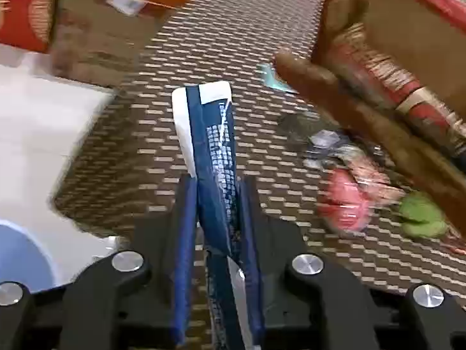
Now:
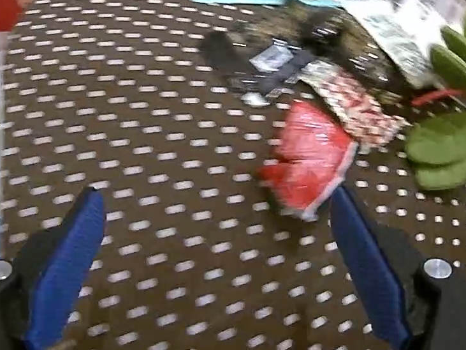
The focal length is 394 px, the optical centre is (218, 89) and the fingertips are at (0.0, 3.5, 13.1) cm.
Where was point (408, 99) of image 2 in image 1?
[405, 178]
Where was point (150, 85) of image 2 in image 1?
[244, 142]
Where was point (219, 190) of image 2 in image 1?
[292, 216]
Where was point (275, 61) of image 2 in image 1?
[325, 141]
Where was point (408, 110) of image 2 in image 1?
[401, 186]
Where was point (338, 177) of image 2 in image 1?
[361, 219]
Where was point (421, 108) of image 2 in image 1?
[412, 185]
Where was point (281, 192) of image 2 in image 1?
[333, 223]
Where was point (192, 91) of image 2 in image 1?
[271, 151]
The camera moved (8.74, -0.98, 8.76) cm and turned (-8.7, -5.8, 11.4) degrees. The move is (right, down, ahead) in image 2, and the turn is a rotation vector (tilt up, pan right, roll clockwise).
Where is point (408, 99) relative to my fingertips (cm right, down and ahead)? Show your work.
Match in image 1: (405, 178)
Lens distortion: too large to triangulate
Depth by eye: about 20.0 cm
Right of the camera: about 10.6 cm
Down from the camera: about 0.6 cm
Offset = (right, down, depth) - fingertips = (10.6, 0.6, 20.0) - (0.0, 3.5, 13.1) = (10.6, -2.9, 6.9) cm
Is that point where the fingertips would close? no
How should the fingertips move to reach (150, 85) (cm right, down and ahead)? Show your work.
Match in image 1: (244, 142)
Lens distortion: small
Corrected for the turn = (244, 142) rotated by (8.7, 5.8, -11.4) degrees = (288, 72)
Disparity in x = 288 - 150 = 138 px
Pixels from centre = 288 - 218 = 70 px
Depth = (focal length * move right - pixels from centre * move ahead) / disparity = (394 * 8.74 - 70 * 8.76) / 138 = (3443.56 - 613.2) / 138 = 2830.36 / 138 = 20.5 cm
Right of the camera = (x - centre x) * depth / focal length = (150 - 218) * 20.5 / 394 = -3.5 cm
Down from the camera = (y - centre y) * depth / focal length = (85 - 89) * 20.5 / 394 = -0.2 cm
Offset = (right, down, depth) - fingertips = (-3.5, -0.2, 20.5) - (0.0, 3.5, 13.1) = (-3.5, -3.7, 7.4) cm
Is that point where the fingertips would close? no
